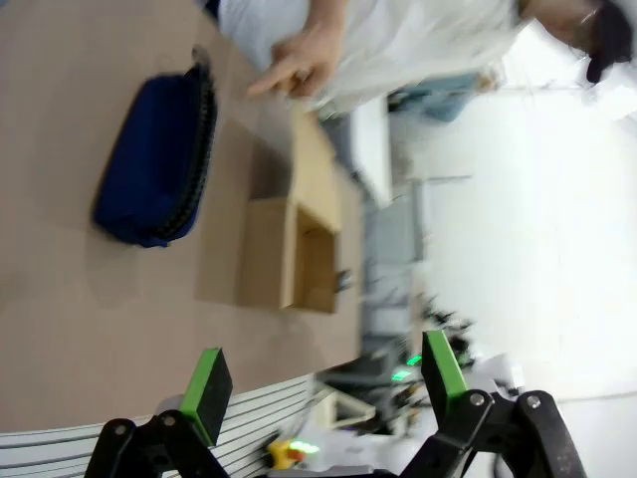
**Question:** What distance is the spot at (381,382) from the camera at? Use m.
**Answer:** 2.457 m

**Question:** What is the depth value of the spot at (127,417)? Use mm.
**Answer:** 345 mm

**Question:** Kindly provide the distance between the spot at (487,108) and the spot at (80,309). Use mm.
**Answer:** 5007 mm

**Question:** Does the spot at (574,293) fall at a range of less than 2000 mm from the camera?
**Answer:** no

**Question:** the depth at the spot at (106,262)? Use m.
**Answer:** 0.341 m

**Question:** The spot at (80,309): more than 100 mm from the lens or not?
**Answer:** yes

